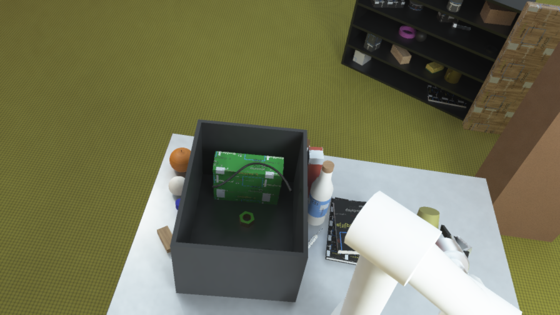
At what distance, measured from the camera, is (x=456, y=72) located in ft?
8.82

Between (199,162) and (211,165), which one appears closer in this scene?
(199,162)

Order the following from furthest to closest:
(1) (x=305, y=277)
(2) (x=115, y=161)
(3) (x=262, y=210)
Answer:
(2) (x=115, y=161) > (3) (x=262, y=210) > (1) (x=305, y=277)

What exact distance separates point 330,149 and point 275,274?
1467 mm

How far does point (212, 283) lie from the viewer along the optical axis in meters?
1.13

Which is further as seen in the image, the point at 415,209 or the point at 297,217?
the point at 415,209

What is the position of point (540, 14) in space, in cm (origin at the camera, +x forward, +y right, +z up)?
(216.6, 119.3, 65.5)

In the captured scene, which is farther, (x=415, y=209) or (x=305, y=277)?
(x=415, y=209)

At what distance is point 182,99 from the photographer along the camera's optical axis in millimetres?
2647

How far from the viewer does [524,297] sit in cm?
202.0

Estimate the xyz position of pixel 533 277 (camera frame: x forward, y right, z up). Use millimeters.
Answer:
(2094, 1123, -531)

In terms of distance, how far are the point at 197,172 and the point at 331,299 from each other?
490 millimetres

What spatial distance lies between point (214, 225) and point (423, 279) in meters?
0.74

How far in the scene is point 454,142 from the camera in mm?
2634

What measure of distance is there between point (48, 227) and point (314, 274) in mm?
1319

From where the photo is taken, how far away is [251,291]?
115.8 cm

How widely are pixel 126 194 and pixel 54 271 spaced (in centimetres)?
45.0

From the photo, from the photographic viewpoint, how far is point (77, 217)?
2062 mm

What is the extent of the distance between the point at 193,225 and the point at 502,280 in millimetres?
864

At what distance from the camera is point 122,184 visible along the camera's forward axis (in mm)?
2205

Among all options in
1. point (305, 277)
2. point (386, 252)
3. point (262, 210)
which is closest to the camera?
point (386, 252)

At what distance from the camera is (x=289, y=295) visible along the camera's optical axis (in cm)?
116.9

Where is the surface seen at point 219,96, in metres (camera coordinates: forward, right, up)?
(2.693, -0.344, 0.347)
